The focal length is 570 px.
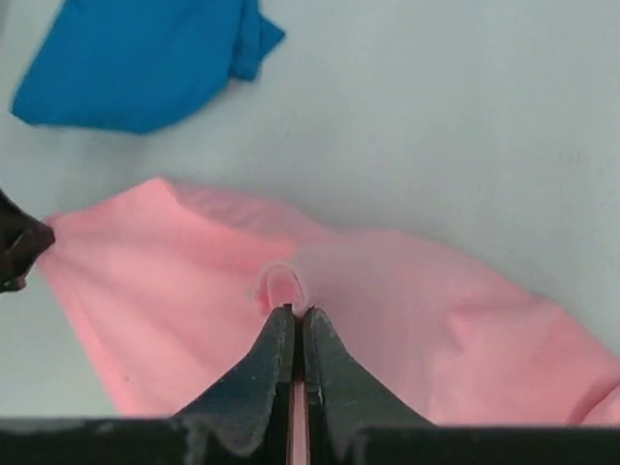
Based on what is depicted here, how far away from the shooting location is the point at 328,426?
0.07 m

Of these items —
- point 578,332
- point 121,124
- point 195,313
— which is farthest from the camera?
point 121,124

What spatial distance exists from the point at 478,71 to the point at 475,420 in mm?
295

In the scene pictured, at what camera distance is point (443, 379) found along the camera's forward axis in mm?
430

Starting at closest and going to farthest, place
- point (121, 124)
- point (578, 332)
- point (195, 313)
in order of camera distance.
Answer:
point (578, 332)
point (195, 313)
point (121, 124)

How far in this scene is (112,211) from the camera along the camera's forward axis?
19.98 inches

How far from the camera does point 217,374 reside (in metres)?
0.47

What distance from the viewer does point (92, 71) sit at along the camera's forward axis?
1.768 ft

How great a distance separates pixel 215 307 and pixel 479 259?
22.3cm

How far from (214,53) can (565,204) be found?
32.9cm

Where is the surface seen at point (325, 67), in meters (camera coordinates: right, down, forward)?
(0.015, -0.153, 0.533)

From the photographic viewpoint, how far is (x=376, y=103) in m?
0.51

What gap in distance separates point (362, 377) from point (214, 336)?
40.0 cm

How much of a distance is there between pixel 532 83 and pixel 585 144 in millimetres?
70

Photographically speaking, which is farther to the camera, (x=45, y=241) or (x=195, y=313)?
(x=195, y=313)

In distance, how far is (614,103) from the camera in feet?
1.56

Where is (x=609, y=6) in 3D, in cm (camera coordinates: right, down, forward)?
(26.1, -19.7, 50.1)

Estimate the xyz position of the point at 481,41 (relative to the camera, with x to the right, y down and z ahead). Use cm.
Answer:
(15.3, -17.0, 51.3)

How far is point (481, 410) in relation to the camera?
422 mm

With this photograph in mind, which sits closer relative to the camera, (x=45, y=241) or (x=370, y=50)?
(x=45, y=241)

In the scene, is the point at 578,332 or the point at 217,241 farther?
the point at 217,241

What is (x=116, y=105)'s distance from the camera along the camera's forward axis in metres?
0.52

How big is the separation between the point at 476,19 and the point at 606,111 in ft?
0.46
